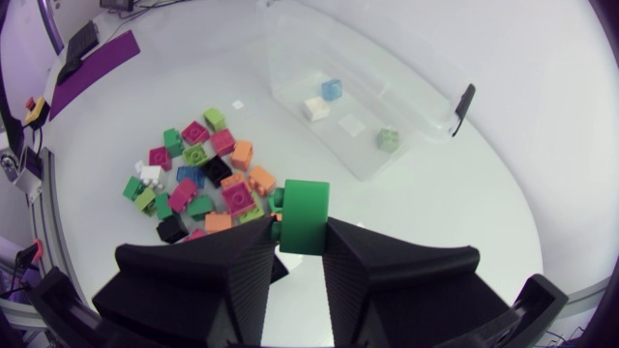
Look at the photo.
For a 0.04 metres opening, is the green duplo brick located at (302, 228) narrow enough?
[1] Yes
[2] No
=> 1
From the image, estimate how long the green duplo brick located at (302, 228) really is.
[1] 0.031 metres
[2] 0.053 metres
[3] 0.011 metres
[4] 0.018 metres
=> 1
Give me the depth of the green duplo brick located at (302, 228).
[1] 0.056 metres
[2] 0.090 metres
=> 2
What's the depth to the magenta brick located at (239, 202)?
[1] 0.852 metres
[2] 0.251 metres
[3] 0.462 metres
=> 2
